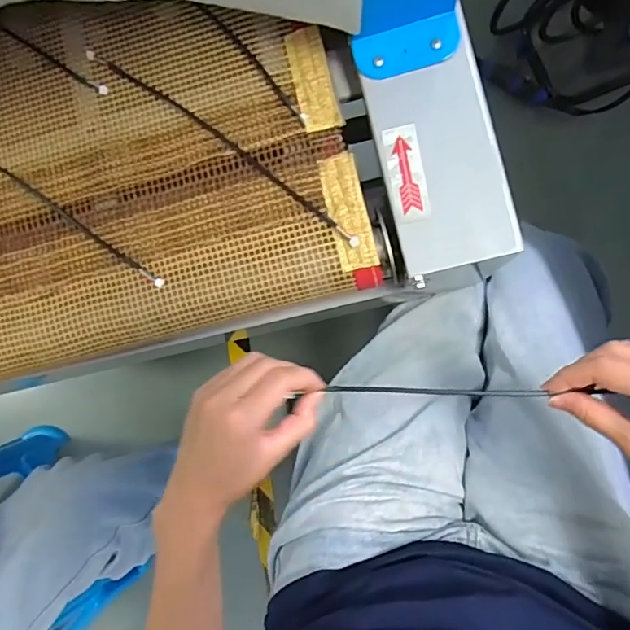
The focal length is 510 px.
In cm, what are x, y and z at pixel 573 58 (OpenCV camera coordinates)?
(47.1, -46.8, 93.9)

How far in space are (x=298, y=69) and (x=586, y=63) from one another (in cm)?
71.3

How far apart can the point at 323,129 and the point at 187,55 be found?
0.136m

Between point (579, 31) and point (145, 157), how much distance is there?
0.805 metres

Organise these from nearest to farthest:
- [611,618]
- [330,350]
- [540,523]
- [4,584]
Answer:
[611,618]
[540,523]
[4,584]
[330,350]

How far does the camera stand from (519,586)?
38.1 centimetres

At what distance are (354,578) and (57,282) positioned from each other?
1.111 feet

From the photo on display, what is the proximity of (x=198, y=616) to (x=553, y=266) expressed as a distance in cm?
43.4

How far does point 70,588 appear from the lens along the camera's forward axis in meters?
0.514

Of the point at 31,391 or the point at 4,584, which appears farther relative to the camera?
the point at 31,391

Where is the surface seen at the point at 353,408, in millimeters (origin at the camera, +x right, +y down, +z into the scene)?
(38, 92, 507)

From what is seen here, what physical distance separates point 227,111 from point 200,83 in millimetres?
36

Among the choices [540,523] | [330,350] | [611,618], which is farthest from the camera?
[330,350]

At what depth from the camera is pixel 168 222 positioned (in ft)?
1.375

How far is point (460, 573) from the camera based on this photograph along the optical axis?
0.379 metres

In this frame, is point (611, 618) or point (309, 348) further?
point (309, 348)

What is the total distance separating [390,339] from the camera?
21.89 inches

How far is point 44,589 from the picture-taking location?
501mm

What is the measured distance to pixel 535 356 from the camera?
0.478 meters

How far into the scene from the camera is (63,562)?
0.503m

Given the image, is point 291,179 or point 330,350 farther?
point 330,350

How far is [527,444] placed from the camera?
0.458 meters

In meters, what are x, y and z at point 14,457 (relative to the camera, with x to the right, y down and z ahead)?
(-0.548, 0.261, 0.939)
